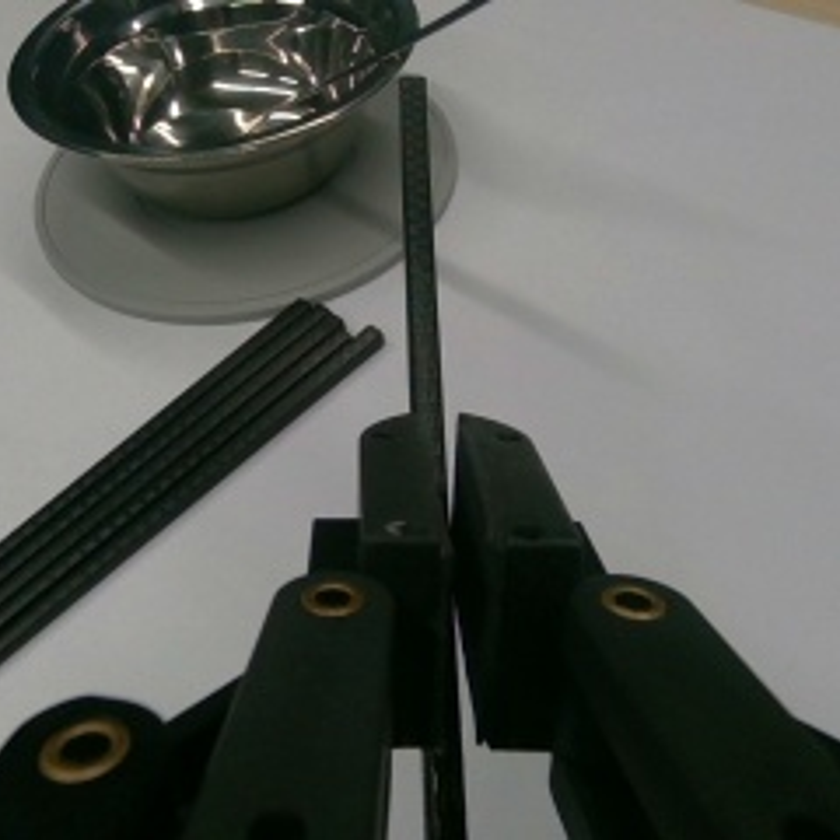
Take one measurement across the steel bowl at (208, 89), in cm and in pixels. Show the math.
Real size: about 10.9 cm
Opposite edges: (15, 108), (362, 108)
Size in the image = 362 - 15 = 347 px
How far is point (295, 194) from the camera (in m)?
0.27
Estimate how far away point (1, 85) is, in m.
0.34
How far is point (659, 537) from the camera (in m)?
0.19
